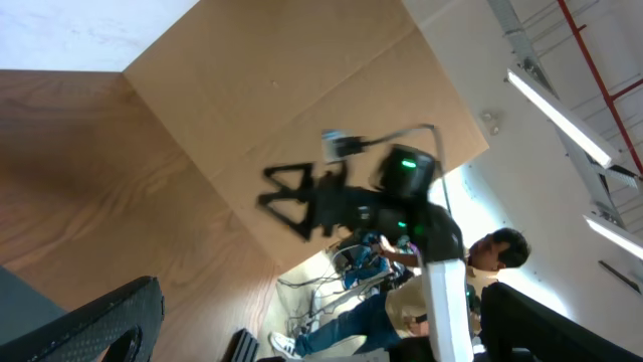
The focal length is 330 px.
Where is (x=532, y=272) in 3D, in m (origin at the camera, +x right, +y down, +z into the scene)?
(2.523, 1.091, 3.903)

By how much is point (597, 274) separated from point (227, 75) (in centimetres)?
477.3

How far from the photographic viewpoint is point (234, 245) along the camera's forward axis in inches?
38.76

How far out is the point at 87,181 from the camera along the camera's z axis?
26.19 inches

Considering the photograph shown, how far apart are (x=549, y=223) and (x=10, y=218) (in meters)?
4.459

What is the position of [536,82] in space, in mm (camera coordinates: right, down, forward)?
(1981, -921, 3020)

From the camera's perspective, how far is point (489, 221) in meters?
3.754

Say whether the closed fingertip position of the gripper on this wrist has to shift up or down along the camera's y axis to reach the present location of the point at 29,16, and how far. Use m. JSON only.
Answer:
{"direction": "up", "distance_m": 0.321}

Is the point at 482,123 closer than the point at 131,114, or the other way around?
the point at 131,114

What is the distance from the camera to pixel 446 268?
0.408 metres

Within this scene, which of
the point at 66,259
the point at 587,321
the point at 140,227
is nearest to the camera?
the point at 66,259

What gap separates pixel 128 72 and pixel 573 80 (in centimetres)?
356.9

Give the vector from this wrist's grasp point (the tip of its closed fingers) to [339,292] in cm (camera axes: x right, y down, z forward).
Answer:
(16.3, 115.3, 340.9)

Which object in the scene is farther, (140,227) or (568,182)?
(568,182)

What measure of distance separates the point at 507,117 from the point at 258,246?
330.5 cm

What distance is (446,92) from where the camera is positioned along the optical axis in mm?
926

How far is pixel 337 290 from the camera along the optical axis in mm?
3548

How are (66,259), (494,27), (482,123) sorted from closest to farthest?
(66,259)
(494,27)
(482,123)

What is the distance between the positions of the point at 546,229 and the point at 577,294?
99.1cm

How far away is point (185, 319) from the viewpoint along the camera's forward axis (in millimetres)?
681

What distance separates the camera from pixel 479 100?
3.406 m

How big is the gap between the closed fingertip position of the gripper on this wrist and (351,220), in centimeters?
32.9

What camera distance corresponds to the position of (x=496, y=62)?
3.282m

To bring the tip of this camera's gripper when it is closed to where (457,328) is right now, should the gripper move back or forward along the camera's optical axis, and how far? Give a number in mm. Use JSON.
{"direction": "forward", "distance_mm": 309}

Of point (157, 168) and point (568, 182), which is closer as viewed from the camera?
point (157, 168)

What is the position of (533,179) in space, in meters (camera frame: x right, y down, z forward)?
(2.324, -0.023, 3.583)

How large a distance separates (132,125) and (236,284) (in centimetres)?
51.8
